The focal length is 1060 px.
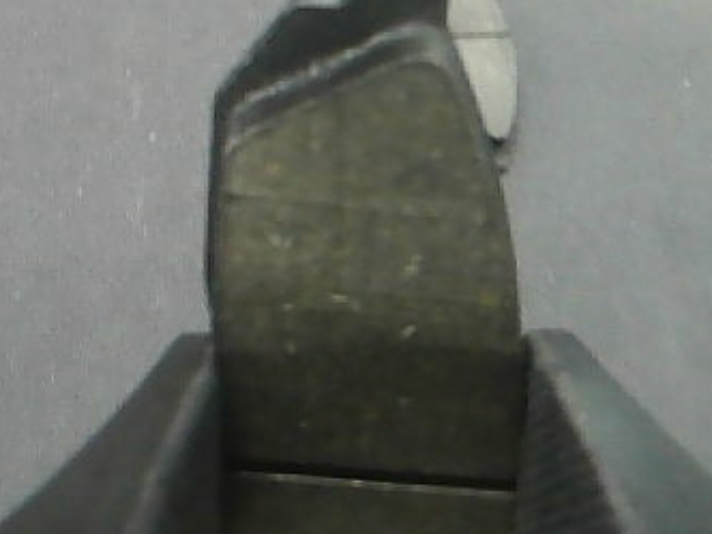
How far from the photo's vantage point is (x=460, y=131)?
11.5 centimetres

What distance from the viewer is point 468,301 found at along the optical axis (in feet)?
0.39

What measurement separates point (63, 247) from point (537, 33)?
0.22m

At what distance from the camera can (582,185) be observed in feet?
1.36

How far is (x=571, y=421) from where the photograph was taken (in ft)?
0.34

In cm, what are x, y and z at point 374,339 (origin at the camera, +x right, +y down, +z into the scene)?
(0.2, 0.8, 12.0)

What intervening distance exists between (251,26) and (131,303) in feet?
0.45

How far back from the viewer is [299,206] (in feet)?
0.39

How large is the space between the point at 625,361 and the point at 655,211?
6.9 centimetres

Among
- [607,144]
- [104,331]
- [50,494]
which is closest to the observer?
[50,494]

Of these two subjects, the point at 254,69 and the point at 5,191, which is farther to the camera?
the point at 5,191

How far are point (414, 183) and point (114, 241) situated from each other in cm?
27.7

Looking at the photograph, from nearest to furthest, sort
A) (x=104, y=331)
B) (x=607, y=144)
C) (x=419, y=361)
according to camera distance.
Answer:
1. (x=419, y=361)
2. (x=104, y=331)
3. (x=607, y=144)

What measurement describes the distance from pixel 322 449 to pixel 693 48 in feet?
1.28

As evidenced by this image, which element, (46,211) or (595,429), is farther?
(46,211)

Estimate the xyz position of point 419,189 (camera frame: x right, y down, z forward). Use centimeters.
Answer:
(0.7, -0.9, 11.7)

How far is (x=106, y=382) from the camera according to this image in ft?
1.15

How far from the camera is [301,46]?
4.67 inches

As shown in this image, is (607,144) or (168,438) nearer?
(168,438)

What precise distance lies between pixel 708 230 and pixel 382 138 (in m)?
0.33

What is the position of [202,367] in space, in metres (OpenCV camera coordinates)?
(-0.017, 0.011, 0.116)

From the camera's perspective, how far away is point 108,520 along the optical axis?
0.09m

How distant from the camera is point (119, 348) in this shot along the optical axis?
1.175 feet
